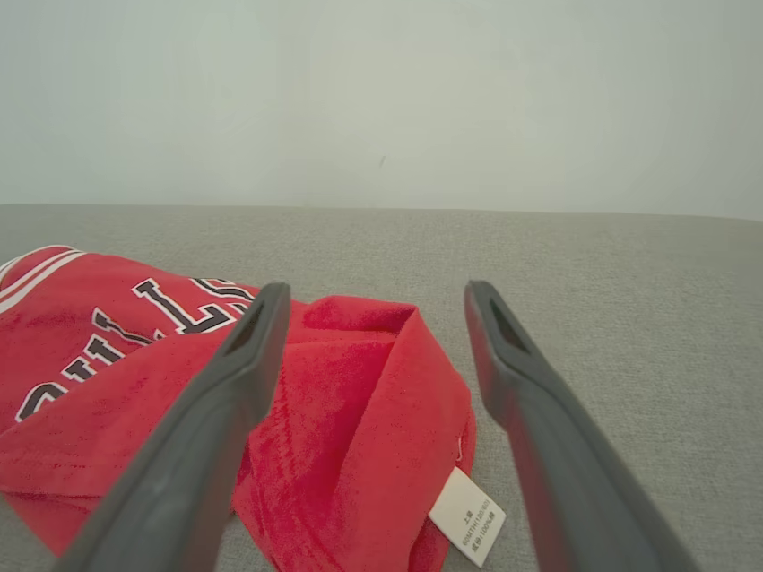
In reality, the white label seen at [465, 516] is 3 cm wide.
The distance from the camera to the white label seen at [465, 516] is 19 cm.
